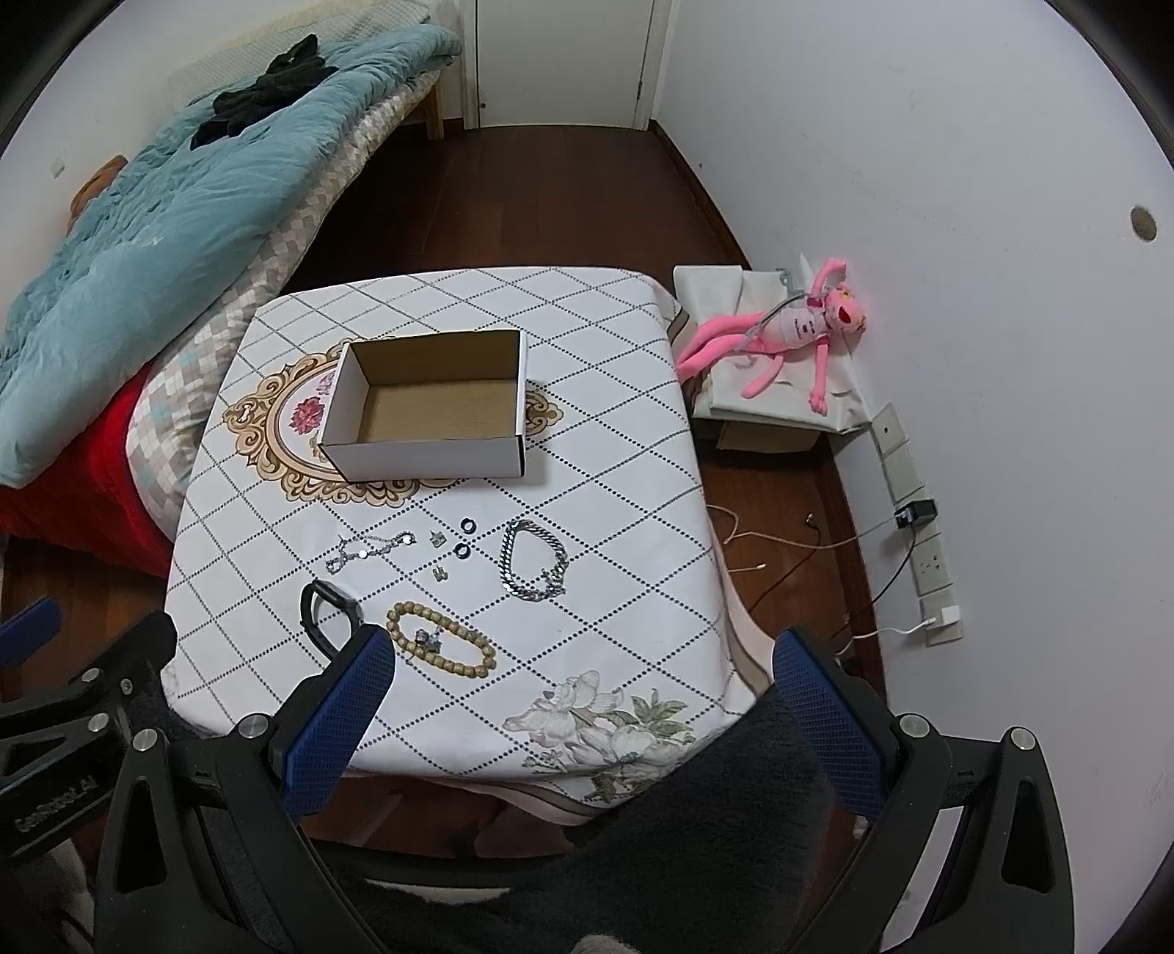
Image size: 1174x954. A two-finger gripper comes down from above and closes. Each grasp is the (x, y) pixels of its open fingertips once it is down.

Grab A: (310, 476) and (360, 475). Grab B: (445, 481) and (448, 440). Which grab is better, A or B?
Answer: B

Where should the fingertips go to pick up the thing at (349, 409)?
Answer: [[362, 485], [397, 438]]

